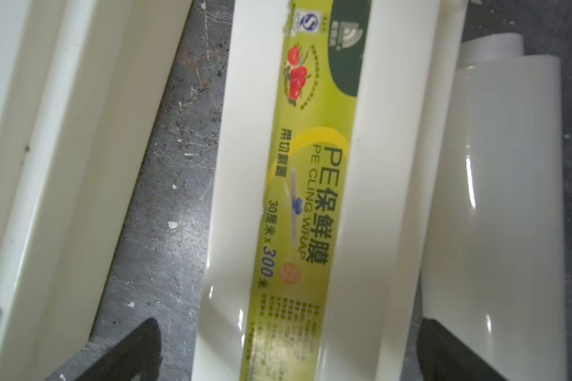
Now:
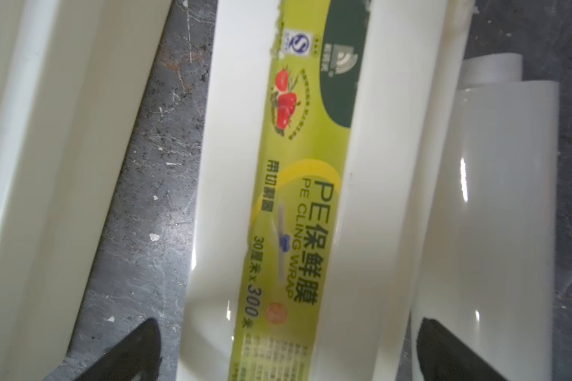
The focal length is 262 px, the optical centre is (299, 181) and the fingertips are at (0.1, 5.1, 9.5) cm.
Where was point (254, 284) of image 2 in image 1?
[269, 246]
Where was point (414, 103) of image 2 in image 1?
[415, 72]
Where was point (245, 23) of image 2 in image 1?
[261, 7]
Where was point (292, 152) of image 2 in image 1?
[303, 120]
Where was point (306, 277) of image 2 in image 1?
[318, 239]
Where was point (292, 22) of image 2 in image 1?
[302, 3]
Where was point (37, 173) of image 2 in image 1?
[71, 155]
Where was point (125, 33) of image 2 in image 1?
[150, 31]
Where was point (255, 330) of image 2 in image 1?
[270, 290]
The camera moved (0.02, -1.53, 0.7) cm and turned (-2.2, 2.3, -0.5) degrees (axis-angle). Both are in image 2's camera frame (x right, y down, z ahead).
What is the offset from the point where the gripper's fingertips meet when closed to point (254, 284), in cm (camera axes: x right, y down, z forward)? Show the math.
Match in image 1: (269, 246)
Lens distortion: small
Without the rotation = (269, 246) rotated by (2.2, -2.3, 0.5) degrees = (258, 235)
Parallax in y = 235 - 284 = -49 px
Pixels from centre = 235 - 181 = 54 px
Depth = (focal length * move down - pixels from centre * move ahead) / parallax = (262 * (-1.53) - 54 * 0.7) / (-49) = (-400.86 - 37.8) / (-49) = -438.66 / (-49) = 9.0 cm
Right of the camera ≈ -1.5 cm
Down from the camera ≈ 3.3 cm
From the fingertips = (right, down, depth) - fingertips = (-1.5, 3.3, 9.0) - (0.1, 5.1, 9.5) = (-1.6, -1.8, -0.5) cm
Would closing now pinch that exact spot? no
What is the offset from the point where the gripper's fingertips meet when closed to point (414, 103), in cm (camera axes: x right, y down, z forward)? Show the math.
Match in image 1: (415, 72)
Lens distortion: small
Without the rotation = (415, 72) rotated by (2.2, -2.3, 0.5) degrees = (405, 63)
Parallax in y = 63 - 103 = -40 px
Pixels from centre = 63 - 181 = -118 px
Depth = (focal length * move down - pixels from centre * move ahead) / parallax = (262 * (-1.53) - (-118) * 0.7) / (-40) = (-400.86 - (-82.6)) / (-40) = -318.26 / (-40) = 8.0 cm
Right of the camera ≈ 3.5 cm
Down from the camera ≈ -2.2 cm
From the fingertips = (right, down, depth) - fingertips = (3.5, -2.2, 8.0) - (0.1, 5.1, 9.5) = (3.4, -7.3, -1.5) cm
Would closing now pinch that exact spot? no
